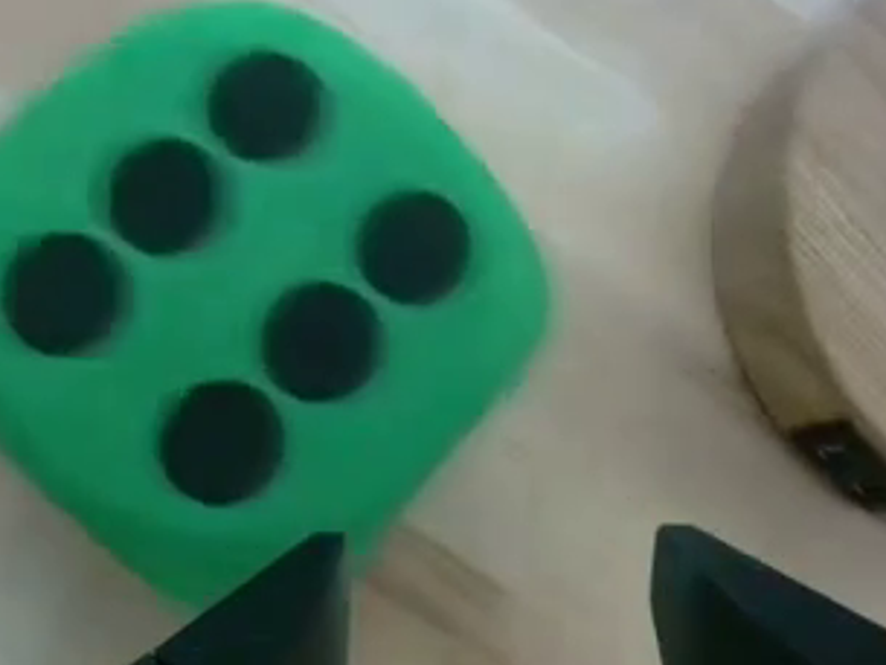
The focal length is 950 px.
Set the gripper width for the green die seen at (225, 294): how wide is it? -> 0.07 meters
